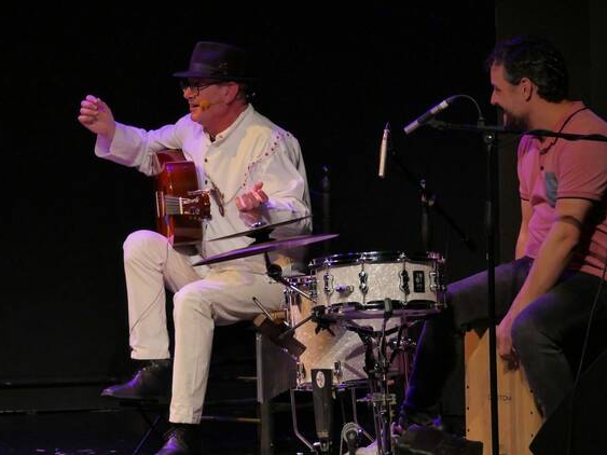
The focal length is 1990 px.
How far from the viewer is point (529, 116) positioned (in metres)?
7.46

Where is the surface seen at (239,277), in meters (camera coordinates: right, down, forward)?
(-0.29, 0.23, 9.01)

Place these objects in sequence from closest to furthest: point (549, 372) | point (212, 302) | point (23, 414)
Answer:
point (549, 372) → point (212, 302) → point (23, 414)

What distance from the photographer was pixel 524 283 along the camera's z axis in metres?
7.22

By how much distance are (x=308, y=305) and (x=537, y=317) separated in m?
1.66

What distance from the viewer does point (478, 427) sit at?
24.4 feet

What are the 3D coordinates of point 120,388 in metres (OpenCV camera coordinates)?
(-0.79, 0.69, 8.57)

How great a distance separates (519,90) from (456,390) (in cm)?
374

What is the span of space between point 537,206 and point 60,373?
4309 millimetres

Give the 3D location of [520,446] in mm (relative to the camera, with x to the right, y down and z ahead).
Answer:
(784, 794, 7188)

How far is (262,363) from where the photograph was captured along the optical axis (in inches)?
326

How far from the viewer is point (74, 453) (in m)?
8.75

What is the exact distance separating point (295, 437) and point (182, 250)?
4.21 ft

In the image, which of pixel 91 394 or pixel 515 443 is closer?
pixel 515 443

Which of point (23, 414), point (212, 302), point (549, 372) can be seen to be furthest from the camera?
point (23, 414)

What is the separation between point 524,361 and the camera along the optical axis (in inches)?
265

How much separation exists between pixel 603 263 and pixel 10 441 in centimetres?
352

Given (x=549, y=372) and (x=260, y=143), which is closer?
(x=549, y=372)

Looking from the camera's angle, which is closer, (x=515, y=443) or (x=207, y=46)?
(x=515, y=443)

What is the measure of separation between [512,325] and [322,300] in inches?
33.5

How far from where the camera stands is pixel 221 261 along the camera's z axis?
835 centimetres

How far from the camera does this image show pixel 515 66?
7.39 m

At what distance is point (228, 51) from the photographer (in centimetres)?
960
